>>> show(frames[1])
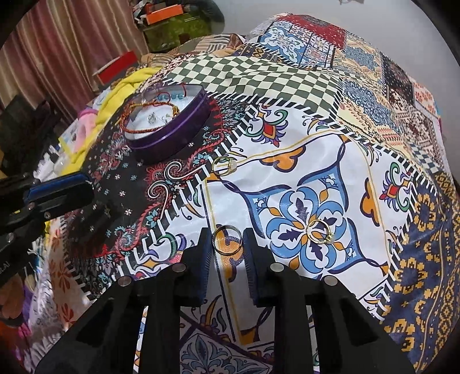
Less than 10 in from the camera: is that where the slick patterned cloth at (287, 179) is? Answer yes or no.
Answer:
Yes.
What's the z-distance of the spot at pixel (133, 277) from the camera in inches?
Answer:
4.2 in.
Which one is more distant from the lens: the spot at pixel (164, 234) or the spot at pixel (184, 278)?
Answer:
The spot at pixel (164, 234).
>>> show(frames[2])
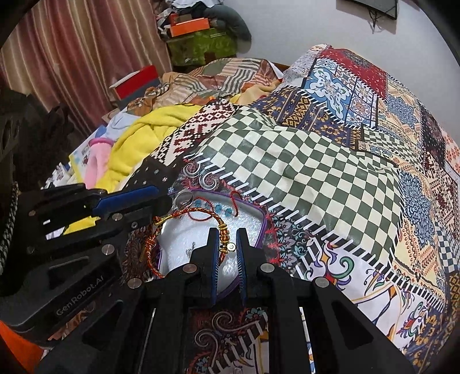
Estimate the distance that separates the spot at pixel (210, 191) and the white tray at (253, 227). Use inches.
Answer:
2.0 in.
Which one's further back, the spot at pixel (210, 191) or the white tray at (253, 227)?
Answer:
The spot at pixel (210, 191).
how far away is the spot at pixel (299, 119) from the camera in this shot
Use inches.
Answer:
11.9 in.
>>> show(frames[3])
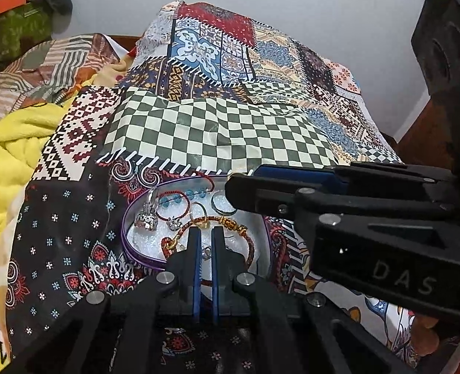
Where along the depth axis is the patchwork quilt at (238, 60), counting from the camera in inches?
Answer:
20.0 in.
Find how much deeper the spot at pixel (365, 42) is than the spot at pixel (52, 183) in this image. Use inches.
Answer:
40.6 in.
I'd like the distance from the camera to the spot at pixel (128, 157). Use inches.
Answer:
6.9 in.
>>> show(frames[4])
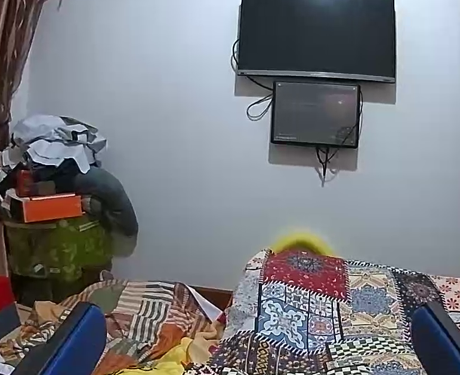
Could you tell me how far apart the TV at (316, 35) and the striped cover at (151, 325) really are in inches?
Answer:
54.4 in.
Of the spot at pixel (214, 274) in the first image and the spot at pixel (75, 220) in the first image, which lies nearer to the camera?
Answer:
The spot at pixel (214, 274) in the first image.
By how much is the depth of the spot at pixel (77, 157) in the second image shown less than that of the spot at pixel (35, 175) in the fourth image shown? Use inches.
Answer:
38.7 in.
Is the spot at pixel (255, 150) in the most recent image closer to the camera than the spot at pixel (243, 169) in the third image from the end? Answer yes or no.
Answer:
No.
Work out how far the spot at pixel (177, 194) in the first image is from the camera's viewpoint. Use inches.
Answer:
5.6 in.
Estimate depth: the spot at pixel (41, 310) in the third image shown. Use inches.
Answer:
4.3 in.
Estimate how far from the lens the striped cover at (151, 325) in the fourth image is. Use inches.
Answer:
42.4 in.
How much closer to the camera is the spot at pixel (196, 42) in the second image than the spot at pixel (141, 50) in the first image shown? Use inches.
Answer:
6.7 in.
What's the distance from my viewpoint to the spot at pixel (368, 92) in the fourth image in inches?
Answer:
62.6 in.
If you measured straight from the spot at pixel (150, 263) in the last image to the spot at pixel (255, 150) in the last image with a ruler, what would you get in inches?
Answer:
32.9 in.
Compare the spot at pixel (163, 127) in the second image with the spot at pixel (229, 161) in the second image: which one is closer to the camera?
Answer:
The spot at pixel (229, 161) in the second image.
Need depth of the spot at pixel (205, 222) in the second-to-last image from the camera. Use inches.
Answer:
6.3 in.
